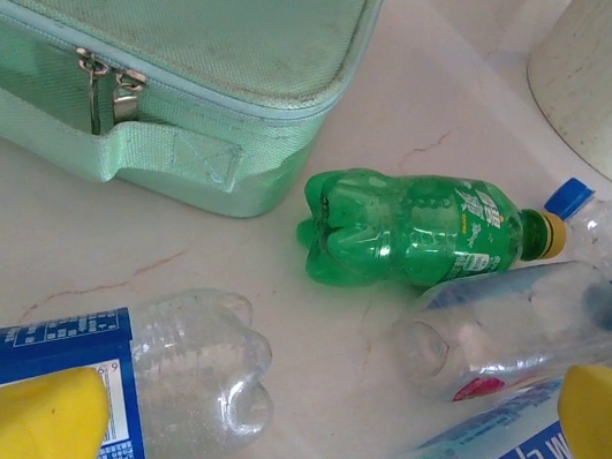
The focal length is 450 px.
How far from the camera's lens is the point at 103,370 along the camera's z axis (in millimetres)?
141

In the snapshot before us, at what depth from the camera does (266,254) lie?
248 mm

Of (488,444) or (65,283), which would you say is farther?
(65,283)

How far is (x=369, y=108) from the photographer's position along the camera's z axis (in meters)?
0.34

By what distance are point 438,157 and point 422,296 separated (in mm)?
153

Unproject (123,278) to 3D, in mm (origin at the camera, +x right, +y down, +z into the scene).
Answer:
(-86, 23, 218)

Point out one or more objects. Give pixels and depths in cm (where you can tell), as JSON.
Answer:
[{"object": "green bottle", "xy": [416, 228], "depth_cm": 21.9}, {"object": "blue-labelled clear bottle", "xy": [174, 378]}]

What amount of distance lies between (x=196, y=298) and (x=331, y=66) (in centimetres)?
11.6

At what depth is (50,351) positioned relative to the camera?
0.14m

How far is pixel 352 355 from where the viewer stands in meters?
0.23

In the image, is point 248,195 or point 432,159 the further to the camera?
point 432,159

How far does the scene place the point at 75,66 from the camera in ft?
0.59

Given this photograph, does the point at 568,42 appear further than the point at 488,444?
Yes

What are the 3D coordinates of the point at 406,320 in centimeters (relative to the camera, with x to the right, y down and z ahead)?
(4.9, 4.4, 22.1)

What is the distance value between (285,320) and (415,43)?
300 mm

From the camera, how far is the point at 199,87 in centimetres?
17.6

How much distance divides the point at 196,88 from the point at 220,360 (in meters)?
0.10

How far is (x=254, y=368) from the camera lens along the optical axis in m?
0.16
